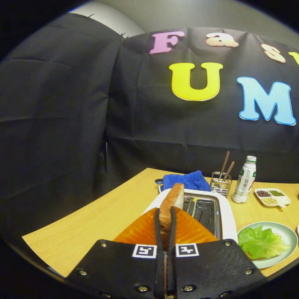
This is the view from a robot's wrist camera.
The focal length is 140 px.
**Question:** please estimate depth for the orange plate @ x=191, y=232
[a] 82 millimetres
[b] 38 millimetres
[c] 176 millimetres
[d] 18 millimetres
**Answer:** a

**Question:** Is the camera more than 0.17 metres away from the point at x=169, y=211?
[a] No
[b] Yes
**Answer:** a

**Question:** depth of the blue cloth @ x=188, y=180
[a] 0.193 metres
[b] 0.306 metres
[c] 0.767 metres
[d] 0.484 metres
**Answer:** d

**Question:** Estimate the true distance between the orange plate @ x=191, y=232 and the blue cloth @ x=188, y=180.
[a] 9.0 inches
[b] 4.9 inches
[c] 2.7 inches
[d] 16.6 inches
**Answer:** d

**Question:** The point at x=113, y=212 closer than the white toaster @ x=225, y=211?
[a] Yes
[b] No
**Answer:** b

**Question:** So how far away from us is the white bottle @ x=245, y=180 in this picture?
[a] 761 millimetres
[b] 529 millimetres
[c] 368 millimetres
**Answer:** c

